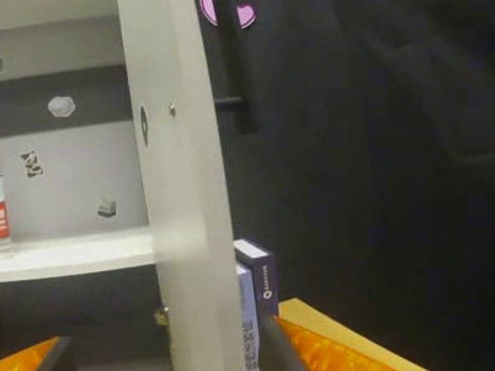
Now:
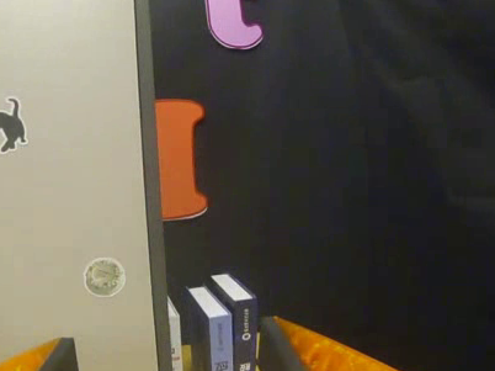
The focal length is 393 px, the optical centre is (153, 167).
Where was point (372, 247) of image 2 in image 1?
[380, 212]
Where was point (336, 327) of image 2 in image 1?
[350, 289]
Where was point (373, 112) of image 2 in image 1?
[367, 82]
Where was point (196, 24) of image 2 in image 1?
hidden
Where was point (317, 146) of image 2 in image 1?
[316, 117]
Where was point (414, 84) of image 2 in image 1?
[403, 51]
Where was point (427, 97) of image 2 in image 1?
[418, 63]
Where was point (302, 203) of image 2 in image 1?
[308, 173]
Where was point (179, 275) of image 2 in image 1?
hidden
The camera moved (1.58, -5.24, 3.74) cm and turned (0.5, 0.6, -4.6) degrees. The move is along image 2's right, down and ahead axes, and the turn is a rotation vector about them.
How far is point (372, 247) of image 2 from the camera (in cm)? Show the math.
Match in image 1: (380, 212)
Lens distortion: too large to triangulate
Depth by eye ≈ 108.1 cm
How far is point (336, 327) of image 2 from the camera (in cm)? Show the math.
Match in image 1: (350, 289)
Lens distortion: too large to triangulate
Depth by eye ≈ 108.1 cm
